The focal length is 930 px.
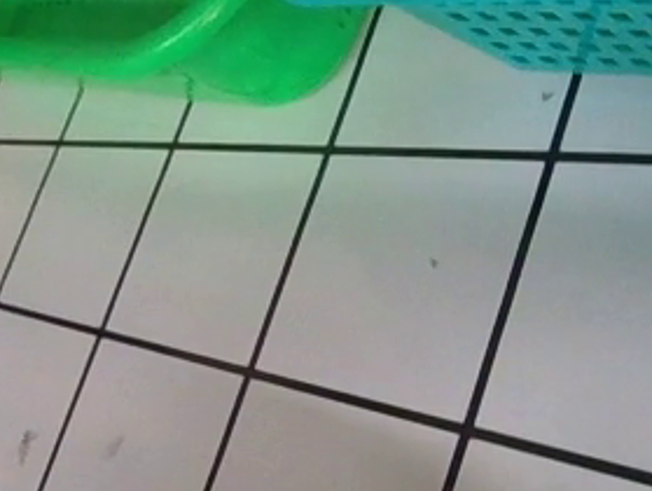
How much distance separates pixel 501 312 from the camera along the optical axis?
32.1cm

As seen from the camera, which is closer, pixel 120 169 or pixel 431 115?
pixel 431 115

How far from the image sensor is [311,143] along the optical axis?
404mm

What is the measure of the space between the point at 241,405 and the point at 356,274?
70 millimetres

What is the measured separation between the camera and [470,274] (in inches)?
13.13

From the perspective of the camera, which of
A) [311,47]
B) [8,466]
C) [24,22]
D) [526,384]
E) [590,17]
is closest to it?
[590,17]

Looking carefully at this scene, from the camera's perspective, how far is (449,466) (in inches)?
12.10

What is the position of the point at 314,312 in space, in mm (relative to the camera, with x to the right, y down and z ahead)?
(-5, 26, 366)

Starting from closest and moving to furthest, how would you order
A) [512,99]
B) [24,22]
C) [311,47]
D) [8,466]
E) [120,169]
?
[512,99], [311,47], [8,466], [120,169], [24,22]

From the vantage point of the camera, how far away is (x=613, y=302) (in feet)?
0.984

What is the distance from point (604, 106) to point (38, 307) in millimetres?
294

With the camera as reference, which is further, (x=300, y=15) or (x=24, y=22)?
(x=24, y=22)

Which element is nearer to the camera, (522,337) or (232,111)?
(522,337)

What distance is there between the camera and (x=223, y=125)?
0.444 m

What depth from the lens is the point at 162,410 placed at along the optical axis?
0.391 metres

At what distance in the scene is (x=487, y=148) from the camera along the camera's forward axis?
352 mm

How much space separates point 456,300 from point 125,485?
16.5 centimetres

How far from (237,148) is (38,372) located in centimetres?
15.1

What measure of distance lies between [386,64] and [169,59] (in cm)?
10.5

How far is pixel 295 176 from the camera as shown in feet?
1.320

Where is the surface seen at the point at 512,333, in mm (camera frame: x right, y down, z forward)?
(61, 29, 315)

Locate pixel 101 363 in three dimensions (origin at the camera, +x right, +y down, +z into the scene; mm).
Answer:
(-106, 56, 426)

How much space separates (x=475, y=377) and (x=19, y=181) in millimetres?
326
